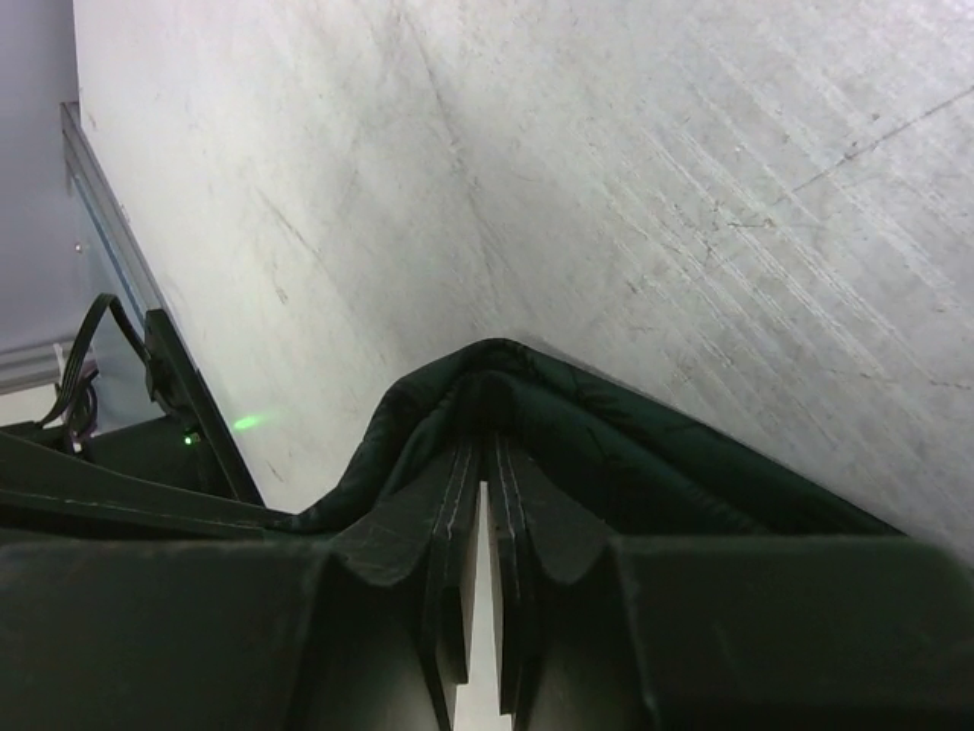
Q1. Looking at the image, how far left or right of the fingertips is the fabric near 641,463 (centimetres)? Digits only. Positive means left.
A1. -3.5

